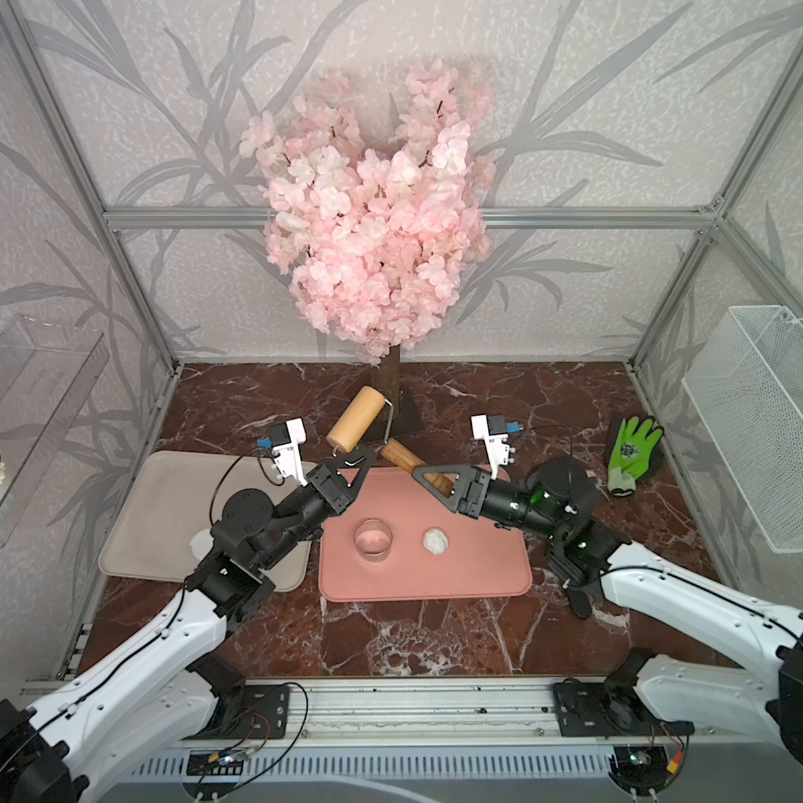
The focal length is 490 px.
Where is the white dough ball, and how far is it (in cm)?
(435, 541), 89.9 cm
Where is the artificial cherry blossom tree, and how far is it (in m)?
(375, 240), 0.644 m
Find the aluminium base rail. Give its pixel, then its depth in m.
(345, 740), 0.737 m
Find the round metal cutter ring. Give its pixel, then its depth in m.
(373, 537), 0.927 m
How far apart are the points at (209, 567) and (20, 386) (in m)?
0.454
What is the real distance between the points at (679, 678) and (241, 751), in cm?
59.8
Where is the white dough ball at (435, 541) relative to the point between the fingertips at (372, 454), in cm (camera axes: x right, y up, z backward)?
11.0, -18.2, -20.9
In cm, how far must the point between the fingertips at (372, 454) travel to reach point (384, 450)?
1.8
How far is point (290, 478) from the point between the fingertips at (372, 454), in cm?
11.8
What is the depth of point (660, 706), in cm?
61.4
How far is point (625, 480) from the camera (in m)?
0.991
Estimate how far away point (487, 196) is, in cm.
95.5
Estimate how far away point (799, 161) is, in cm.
80.2
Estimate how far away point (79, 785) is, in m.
0.452
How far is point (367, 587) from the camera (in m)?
0.877
